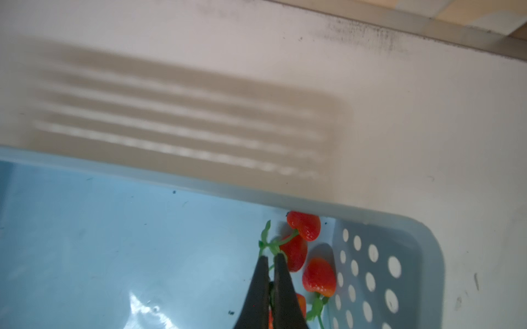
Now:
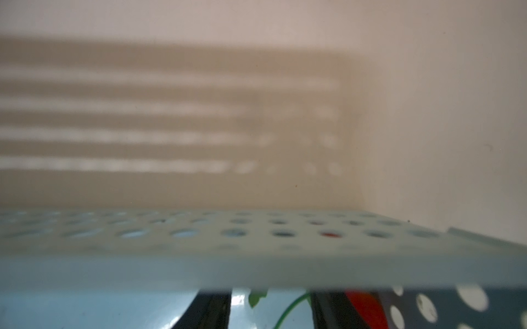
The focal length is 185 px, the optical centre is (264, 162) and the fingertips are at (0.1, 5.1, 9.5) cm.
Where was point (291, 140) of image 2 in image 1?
[285, 150]
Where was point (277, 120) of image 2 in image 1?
[276, 134]
